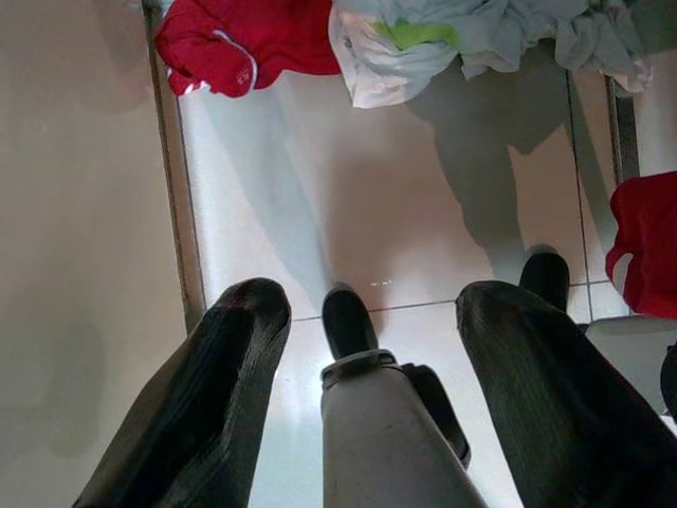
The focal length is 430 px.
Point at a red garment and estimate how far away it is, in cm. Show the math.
Position in the image: (234, 47)
Edge pixels: (158, 48), (330, 48)
Apparent size = 330 - 158 = 172 px
Real size: about 21.5 cm
Distance from the camera = focal length * real size / apparent size = 430 * 21.5 / 172 = 53.8 cm
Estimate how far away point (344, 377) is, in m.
0.30
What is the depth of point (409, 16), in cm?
53.7
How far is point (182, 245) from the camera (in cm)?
61.3
